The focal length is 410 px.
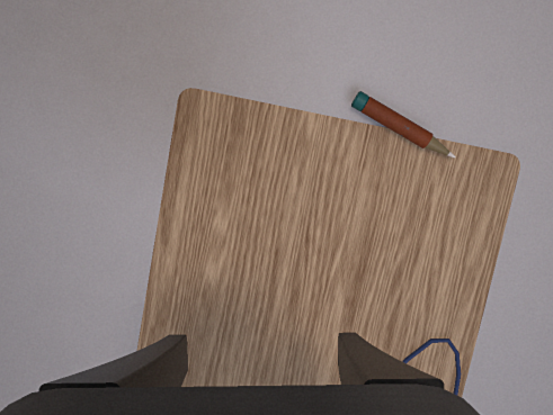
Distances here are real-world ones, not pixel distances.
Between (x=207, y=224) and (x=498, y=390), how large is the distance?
27.0 centimetres

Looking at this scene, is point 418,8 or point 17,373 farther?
point 17,373

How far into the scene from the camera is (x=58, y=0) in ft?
0.981

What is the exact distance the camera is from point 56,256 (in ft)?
1.048

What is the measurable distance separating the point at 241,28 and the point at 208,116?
6.7 centimetres

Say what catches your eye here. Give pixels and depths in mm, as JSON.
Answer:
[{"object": "marker", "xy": [398, 124], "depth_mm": 290}]

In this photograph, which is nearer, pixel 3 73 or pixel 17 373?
pixel 3 73

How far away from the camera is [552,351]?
0.320 m

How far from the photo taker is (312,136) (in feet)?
1.000

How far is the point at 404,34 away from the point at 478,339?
0.243 meters

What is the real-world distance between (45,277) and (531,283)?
37.6 cm

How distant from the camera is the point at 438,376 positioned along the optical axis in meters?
0.323

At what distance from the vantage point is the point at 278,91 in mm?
303

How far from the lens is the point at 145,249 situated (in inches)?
12.50

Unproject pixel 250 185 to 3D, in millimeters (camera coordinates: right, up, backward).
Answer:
(-19, 17, -310)

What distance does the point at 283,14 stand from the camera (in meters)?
0.297

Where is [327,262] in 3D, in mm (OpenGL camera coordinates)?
(39, -43, -315)
